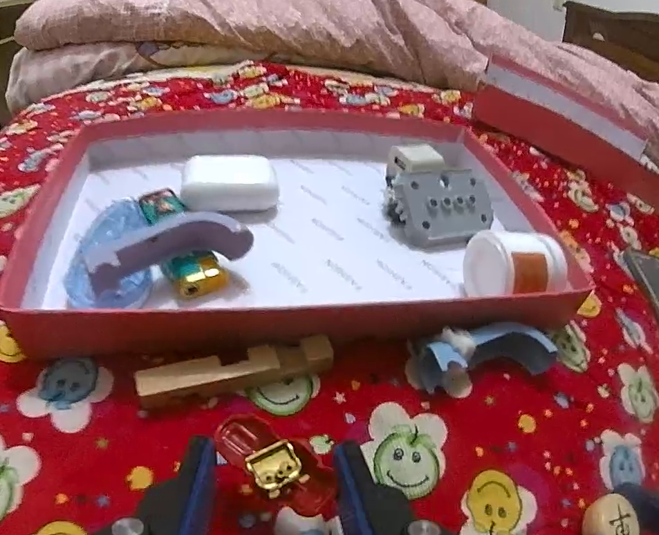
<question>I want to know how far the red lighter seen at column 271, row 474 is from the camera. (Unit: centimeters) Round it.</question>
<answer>10</answer>
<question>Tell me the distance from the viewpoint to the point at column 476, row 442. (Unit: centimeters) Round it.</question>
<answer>15</answer>
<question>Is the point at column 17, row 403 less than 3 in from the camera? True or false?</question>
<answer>false</answer>
